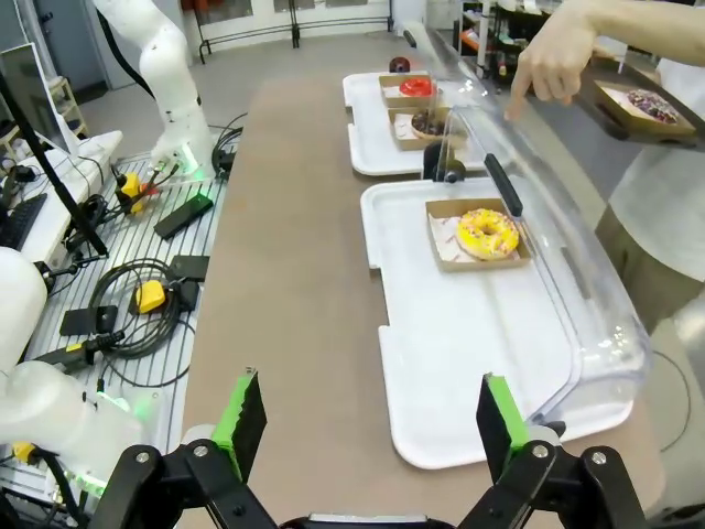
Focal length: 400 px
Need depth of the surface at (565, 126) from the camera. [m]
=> 2.414 meters, roughly.
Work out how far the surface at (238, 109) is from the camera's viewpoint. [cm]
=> Close to 277.4 centimeters.
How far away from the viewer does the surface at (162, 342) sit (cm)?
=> It's roughly 68.4 centimeters from the lens.
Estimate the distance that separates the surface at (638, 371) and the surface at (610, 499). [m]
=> Roughly 0.292 meters.
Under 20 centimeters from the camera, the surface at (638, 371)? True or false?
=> False.
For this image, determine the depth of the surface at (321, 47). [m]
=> Estimated at 3.563 meters.
